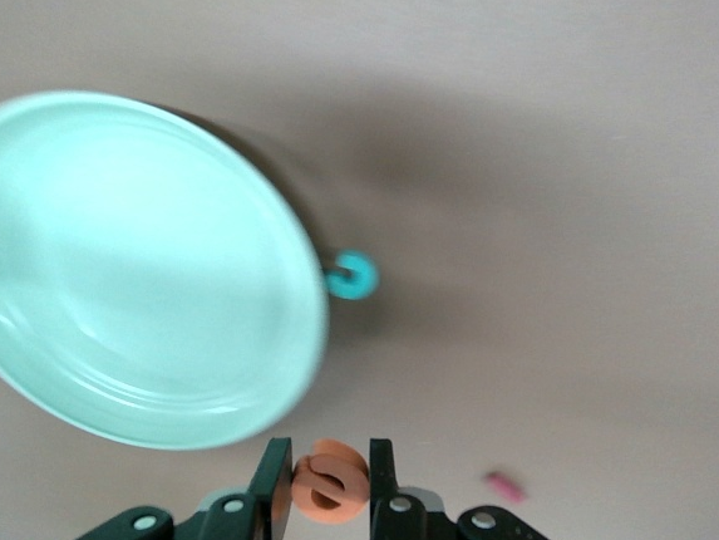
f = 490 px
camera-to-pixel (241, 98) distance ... 22.4cm
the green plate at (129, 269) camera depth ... 26.0cm
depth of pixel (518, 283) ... 25.1cm
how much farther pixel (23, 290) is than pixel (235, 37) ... 5.4cm
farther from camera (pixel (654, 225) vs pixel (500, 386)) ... Pixel (500, 386)
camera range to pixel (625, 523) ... 31.6cm
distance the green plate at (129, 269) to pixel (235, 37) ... 13.1cm
